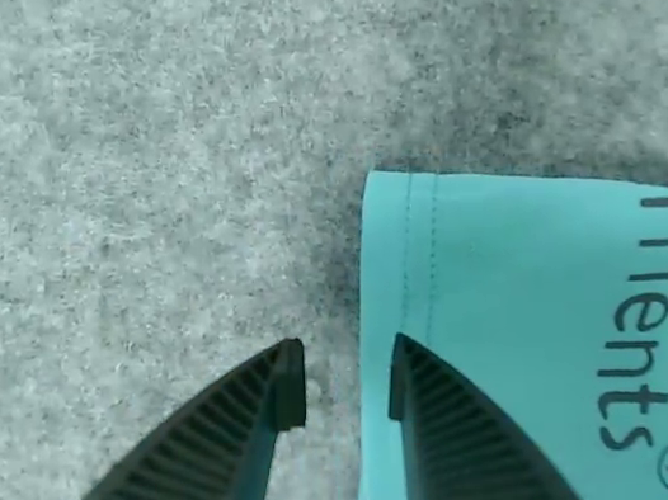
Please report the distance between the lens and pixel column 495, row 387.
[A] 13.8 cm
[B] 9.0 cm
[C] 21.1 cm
[A]

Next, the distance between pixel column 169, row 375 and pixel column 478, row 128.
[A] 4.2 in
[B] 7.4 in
[A]

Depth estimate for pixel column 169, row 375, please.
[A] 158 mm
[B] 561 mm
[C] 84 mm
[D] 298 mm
[A]

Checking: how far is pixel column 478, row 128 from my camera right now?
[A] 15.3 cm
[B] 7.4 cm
[A]

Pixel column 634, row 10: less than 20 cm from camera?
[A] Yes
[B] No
[A]

